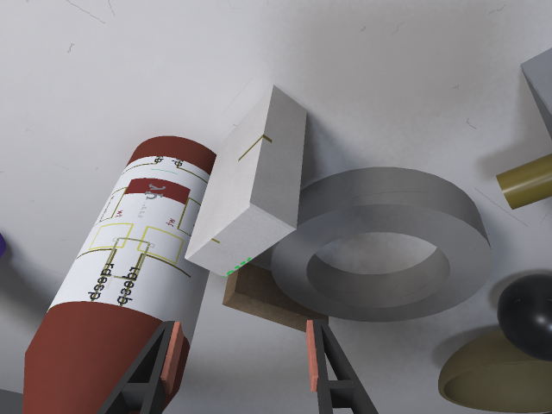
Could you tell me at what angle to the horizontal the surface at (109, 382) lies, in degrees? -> 65
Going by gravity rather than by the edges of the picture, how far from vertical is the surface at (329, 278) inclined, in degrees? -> 0
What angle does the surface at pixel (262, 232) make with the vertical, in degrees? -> 90
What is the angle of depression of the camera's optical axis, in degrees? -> 41
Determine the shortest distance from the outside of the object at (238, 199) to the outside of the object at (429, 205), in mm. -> 30
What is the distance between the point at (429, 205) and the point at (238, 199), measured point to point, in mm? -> 92
